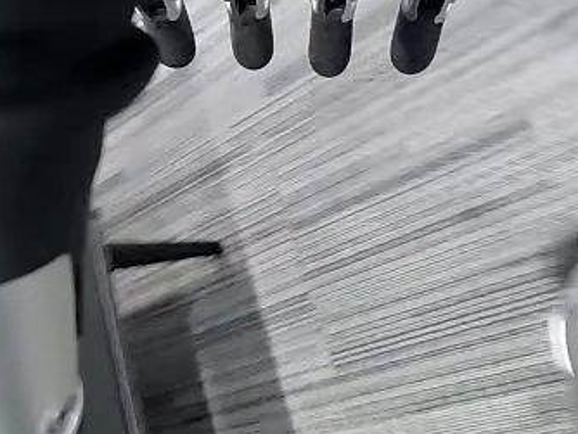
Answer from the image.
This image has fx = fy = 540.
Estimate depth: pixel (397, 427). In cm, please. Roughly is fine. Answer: about 69 centimeters
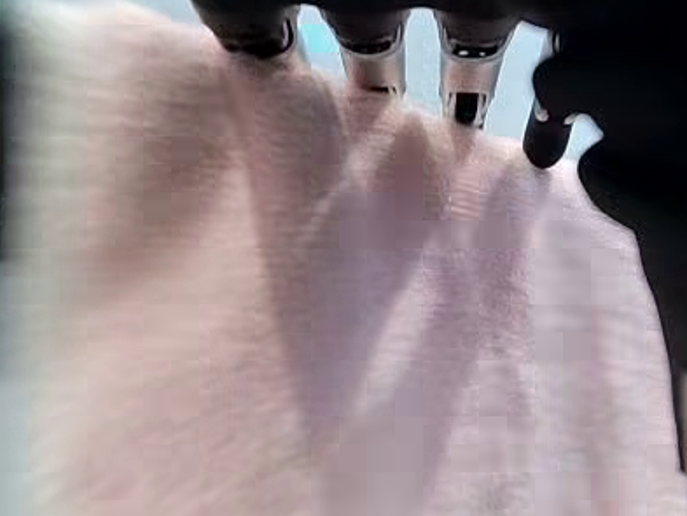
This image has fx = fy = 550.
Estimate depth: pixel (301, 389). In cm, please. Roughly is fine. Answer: about 18 centimeters
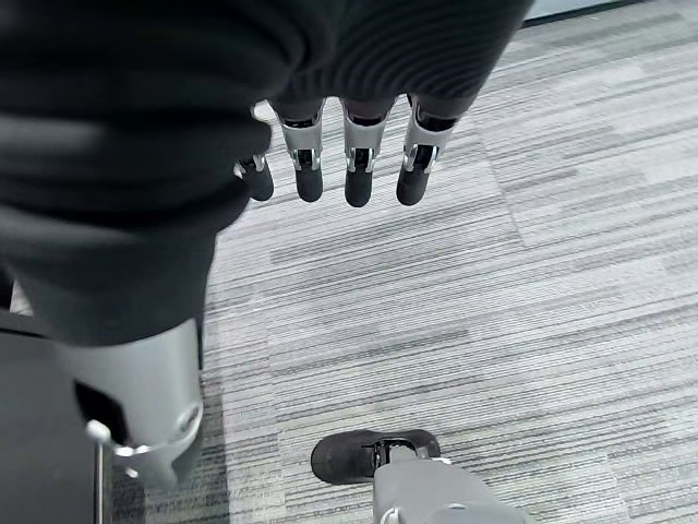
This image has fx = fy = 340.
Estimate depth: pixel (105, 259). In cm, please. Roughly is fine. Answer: about 6 centimeters
